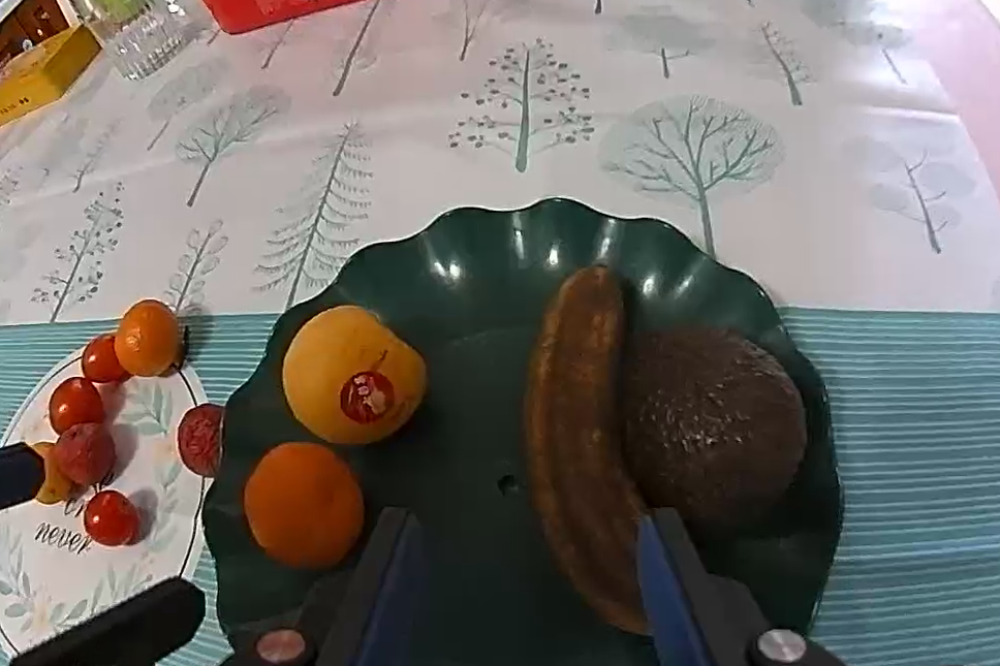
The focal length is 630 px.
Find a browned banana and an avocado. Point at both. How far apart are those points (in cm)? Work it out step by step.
Browned banana: pixel (579, 446), depth: about 20.4 cm
Avocado: pixel (713, 431), depth: about 18.3 cm
Offset across the image: about 3.9 cm
Depth offset = 20.4 - 18.3 = 2.1 cm
Straight-line distance = sqrt(offset across the image^2 + depth offset^2) = sqrt(3.9^2 + 2.1^2) = 4.4 cm
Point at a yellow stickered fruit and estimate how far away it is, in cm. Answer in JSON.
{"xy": [351, 376], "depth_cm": 22.1}
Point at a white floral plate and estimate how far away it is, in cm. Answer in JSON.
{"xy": [10, 580], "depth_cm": 25.5}
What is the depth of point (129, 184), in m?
0.405
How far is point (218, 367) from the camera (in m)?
0.300
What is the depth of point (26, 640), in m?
0.236
